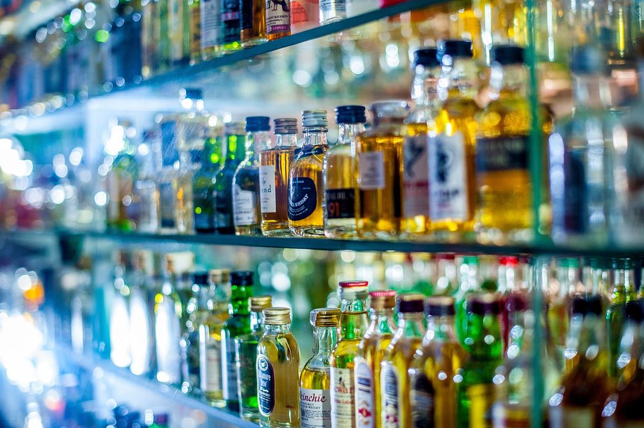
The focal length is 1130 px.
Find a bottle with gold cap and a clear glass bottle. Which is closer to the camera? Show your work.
Bottle with gold cap: pixel (250, 358), depth ≈ 91.5 cm
Clear glass bottle: pixel (418, 144), depth ≈ 72.7 cm
Compare the depths: 72.7 < 91.5
Answer: clear glass bottle
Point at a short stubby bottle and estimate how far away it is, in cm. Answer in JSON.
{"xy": [381, 171], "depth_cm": 75.1}
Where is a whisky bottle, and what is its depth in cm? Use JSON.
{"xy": [454, 142], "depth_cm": 70.3}
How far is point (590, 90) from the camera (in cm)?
66.9
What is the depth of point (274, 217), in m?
0.887
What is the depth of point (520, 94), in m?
0.693
